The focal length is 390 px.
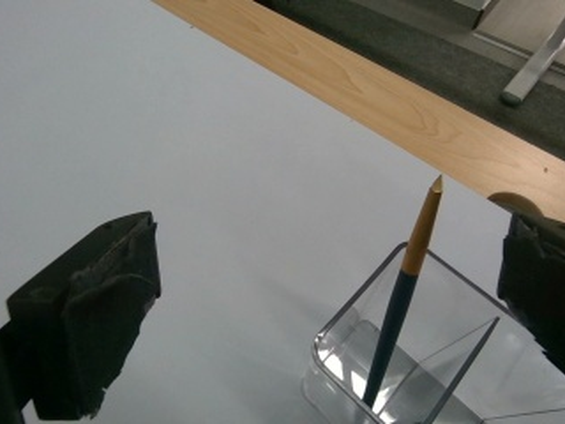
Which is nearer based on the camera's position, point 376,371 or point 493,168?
point 376,371

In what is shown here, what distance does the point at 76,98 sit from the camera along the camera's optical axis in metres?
0.335

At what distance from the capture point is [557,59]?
1366 mm

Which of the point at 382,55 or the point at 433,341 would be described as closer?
the point at 433,341

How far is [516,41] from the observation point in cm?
140.0

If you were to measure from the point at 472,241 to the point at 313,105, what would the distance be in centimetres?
16.9

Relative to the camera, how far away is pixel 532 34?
4.663 feet

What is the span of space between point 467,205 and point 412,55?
4.168 feet

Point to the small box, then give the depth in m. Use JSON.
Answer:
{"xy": [412, 371], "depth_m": 0.216}

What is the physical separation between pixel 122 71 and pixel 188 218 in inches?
6.89

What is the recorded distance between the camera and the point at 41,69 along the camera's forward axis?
1.164ft

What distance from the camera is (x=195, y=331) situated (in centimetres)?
23.1

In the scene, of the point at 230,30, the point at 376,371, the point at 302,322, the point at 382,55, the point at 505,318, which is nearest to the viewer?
the point at 505,318

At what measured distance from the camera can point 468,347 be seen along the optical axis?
16.1 cm

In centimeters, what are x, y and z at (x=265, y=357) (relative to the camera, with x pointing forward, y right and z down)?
(22.3, -1.0, 8.5)

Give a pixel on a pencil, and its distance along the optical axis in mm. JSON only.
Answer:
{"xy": [403, 295], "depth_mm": 150}

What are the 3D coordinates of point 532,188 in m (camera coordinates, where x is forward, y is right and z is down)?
(0.311, 0.207, -0.020)

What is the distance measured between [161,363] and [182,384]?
0.058 feet

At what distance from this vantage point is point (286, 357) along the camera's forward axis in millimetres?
223
